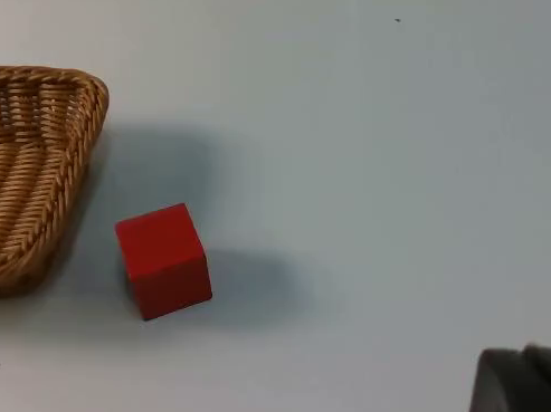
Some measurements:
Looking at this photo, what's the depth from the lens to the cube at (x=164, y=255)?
43.4 centimetres
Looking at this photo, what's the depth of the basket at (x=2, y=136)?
56.4 centimetres
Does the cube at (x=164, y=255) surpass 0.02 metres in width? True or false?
True
